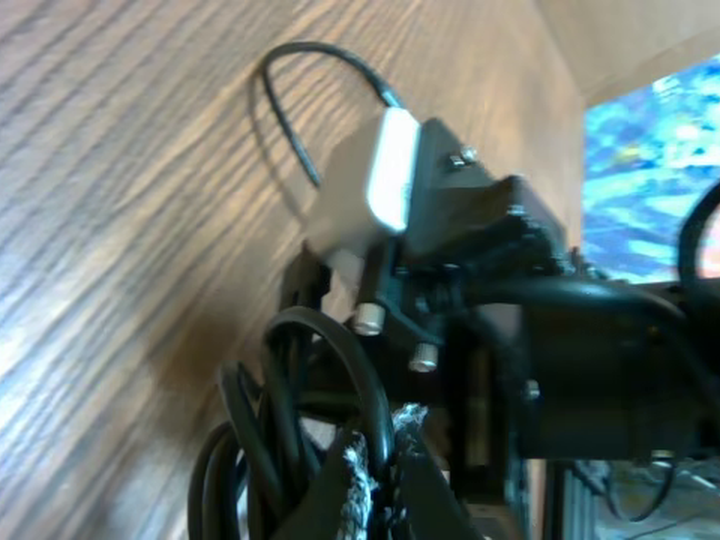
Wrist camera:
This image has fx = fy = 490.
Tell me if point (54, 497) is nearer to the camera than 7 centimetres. No
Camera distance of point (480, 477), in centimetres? 12.4 centimetres
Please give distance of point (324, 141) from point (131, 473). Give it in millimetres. 197 millimetres
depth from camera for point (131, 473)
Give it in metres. 0.174 metres
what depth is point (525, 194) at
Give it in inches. 3.6 inches
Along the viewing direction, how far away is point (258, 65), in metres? 0.266 metres
